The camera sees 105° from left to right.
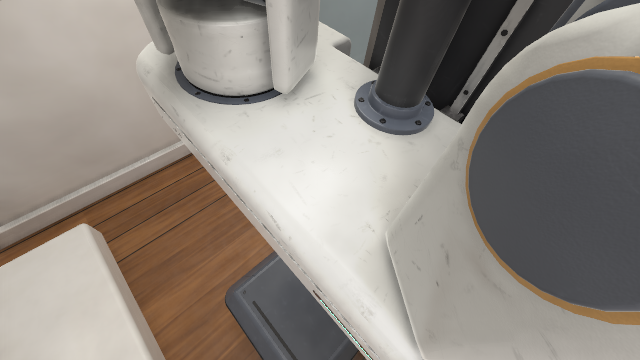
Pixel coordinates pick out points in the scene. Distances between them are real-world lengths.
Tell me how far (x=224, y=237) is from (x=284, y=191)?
46.89 inches

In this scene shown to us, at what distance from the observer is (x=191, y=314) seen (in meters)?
1.067

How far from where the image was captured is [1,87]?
2.816ft

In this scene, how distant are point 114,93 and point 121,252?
735mm

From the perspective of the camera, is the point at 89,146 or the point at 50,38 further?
the point at 89,146

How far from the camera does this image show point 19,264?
3.165 ft

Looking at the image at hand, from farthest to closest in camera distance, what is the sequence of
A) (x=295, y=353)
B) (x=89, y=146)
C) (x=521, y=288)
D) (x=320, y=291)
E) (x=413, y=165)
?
(x=89, y=146) → (x=295, y=353) → (x=413, y=165) → (x=320, y=291) → (x=521, y=288)

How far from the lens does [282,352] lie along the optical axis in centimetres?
80.3

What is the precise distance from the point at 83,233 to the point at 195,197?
0.472 meters

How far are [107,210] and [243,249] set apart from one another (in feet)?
2.490

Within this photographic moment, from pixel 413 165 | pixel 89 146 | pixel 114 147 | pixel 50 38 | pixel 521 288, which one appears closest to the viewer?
pixel 521 288

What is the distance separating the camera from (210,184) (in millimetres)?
1446

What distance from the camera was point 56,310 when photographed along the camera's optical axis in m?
0.888

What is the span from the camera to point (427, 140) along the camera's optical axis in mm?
258

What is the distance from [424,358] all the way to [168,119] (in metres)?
0.334

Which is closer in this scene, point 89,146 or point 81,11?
point 81,11

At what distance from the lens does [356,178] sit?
0.223 meters

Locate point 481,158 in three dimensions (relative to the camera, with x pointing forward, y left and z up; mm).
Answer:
(82, -53, 7)

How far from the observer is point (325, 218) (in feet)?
0.649

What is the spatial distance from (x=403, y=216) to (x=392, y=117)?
0.145 m

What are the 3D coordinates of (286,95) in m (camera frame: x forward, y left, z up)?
(0.282, 0.038, 0.096)

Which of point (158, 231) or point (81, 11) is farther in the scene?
point (158, 231)

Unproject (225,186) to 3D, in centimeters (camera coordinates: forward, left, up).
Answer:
(25.3, 9.6, -0.7)
